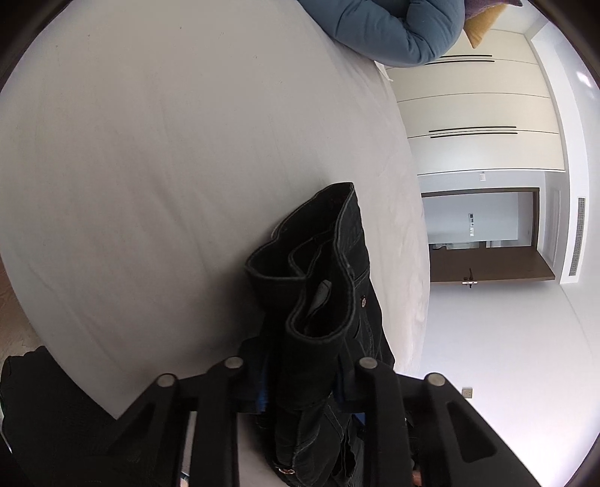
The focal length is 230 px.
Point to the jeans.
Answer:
(322, 284)

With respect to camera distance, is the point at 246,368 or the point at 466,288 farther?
the point at 466,288

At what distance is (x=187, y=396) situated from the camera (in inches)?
2.56

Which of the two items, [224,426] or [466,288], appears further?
[466,288]

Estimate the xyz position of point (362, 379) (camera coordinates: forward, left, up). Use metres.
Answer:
(0.076, -0.024, -0.046)

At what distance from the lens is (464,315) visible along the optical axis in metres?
1.73

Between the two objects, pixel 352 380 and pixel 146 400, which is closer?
pixel 146 400

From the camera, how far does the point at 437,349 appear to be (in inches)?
63.85

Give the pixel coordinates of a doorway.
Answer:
[483,232]

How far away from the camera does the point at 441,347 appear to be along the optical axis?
1617mm

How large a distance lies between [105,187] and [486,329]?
2.39m

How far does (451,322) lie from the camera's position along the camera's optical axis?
1759mm

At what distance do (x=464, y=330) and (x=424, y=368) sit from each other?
0.54 metres

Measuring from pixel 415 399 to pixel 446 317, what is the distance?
7.520ft

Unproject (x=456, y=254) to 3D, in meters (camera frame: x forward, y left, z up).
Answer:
(2.373, -1.973, 0.053)

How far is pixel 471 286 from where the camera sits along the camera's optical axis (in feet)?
6.40

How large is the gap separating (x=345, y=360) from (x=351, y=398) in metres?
0.02

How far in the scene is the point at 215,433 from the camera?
0.152 ft

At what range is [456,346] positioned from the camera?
1550 mm
